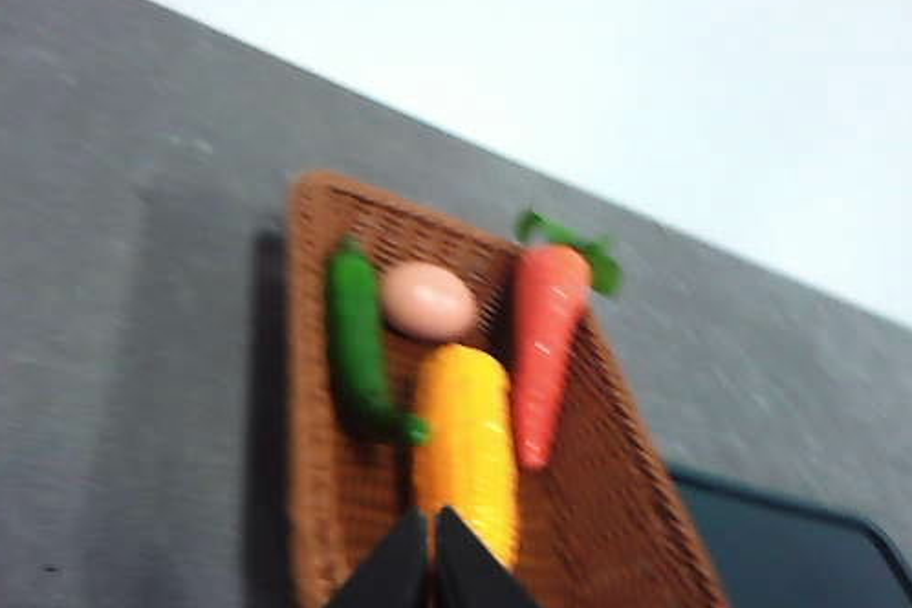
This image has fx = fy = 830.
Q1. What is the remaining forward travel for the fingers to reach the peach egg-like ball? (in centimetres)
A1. roughly 33.3 cm

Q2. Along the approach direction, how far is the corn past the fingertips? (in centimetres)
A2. roughly 21.5 cm

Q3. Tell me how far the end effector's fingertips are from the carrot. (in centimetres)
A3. roughly 34.8 cm

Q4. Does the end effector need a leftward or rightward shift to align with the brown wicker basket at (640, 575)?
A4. right

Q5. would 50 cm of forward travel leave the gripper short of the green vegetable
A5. nope

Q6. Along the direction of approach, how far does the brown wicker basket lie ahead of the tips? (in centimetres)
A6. roughly 21.3 cm

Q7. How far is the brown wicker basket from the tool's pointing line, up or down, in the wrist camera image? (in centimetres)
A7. 16.8 cm down

